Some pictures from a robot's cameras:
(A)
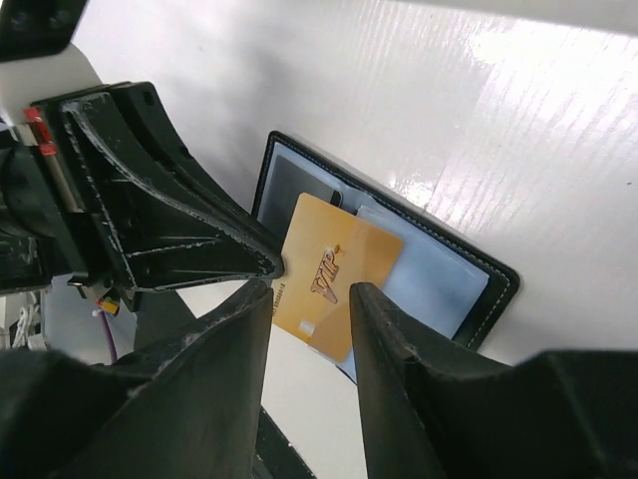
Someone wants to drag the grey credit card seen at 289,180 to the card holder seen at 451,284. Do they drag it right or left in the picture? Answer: right
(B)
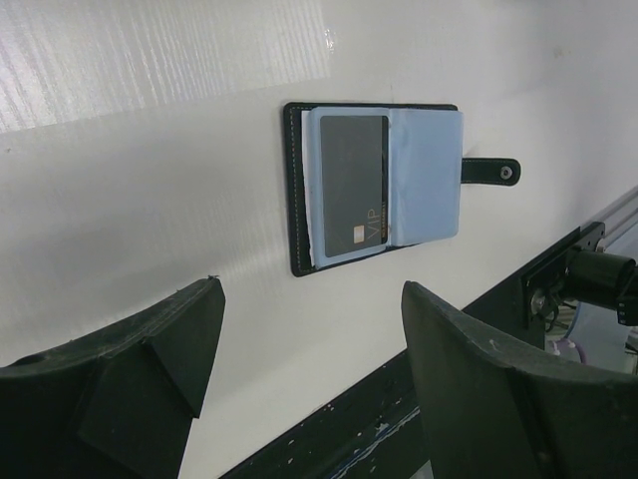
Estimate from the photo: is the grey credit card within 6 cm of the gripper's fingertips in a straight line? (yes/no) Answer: No
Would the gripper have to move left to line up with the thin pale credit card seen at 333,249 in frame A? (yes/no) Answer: No
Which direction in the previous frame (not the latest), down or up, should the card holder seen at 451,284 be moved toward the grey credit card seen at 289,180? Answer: up
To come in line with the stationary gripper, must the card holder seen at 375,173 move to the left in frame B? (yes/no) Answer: Yes
